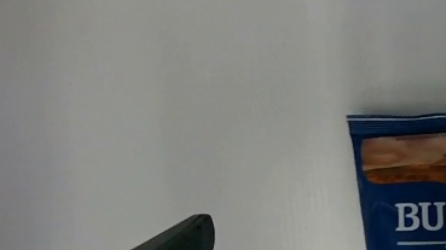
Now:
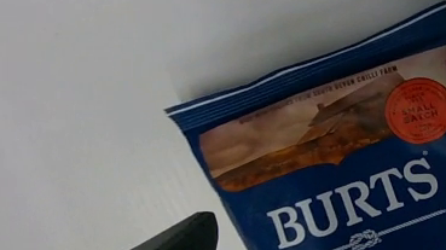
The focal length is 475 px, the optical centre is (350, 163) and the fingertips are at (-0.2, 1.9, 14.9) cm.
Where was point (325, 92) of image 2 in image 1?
out of view
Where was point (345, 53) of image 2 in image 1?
out of view
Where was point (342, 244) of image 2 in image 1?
[441, 240]
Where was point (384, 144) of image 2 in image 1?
out of view
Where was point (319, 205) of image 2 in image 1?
[434, 209]
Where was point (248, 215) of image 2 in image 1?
[380, 201]
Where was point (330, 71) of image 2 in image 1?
out of view
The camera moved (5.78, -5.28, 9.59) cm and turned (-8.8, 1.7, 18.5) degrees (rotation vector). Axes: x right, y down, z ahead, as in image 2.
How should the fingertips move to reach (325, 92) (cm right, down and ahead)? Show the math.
Same point in image 1: out of view, so can't triangulate
Depth ≈ 20.7 cm
Right of the camera = (x − centre x) × depth / focal length = (325 − 350) × 20.7 / 475 = -1.1 cm
Down from the camera = (y − centre y) × depth / focal length = (92 − 163) × 20.7 / 475 = -3.1 cm
From the fingertips = (right, down, depth) − fingertips = (-1.1, -3.1, 20.7) − (-0.2, 1.9, 14.9) = (-0.9, -5.0, 5.8) cm
Between the fingers? no
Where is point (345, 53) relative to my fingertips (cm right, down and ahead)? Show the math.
Same point in image 1: out of view, so can't triangulate
Depth ≈ 20.3 cm
Right of the camera = (x − centre x) × depth / focal length = (345 − 350) × 20.3 / 475 = -0.2 cm
Down from the camera = (y − centre y) × depth / focal length = (53 − 163) × 20.3 / 475 = -4.7 cm
From the fingertips = (right, down, depth) − fingertips = (-0.2, -4.7, 20.3) − (-0.2, 1.9, 14.9) = (0.0, -6.6, 5.4) cm
Between the fingers? no
